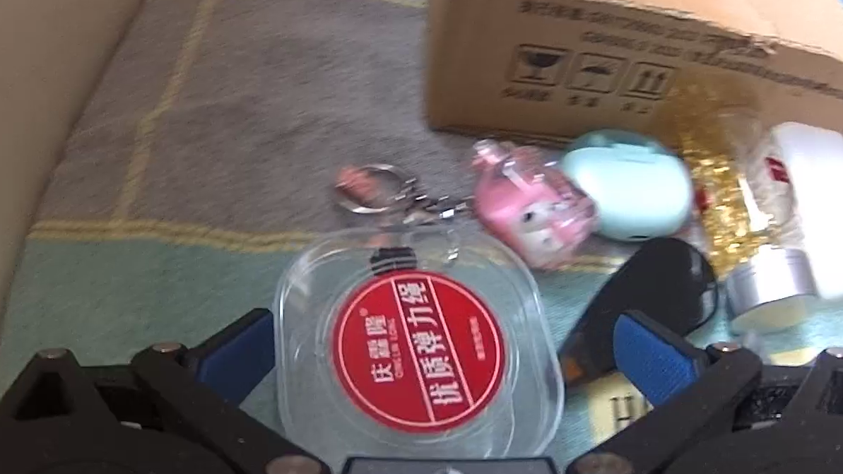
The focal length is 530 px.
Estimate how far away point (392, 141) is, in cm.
21.3
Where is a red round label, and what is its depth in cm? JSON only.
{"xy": [417, 345], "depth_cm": 11.8}
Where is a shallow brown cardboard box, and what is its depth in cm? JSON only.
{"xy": [558, 32], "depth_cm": 17.9}
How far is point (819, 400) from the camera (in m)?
0.07
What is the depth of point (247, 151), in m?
0.20
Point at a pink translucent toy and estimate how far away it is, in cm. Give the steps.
Pixel: (526, 204)
Opposite edges: (474, 156), (576, 248)
Apparent span = √((576 − 474)² + (248 − 156)²) = 137 px
Physical span ≈ 5.0 cm
Depth = focal length × physical span ÷ apparent span = 530 × 5.0 ÷ 137 = 19.3 cm
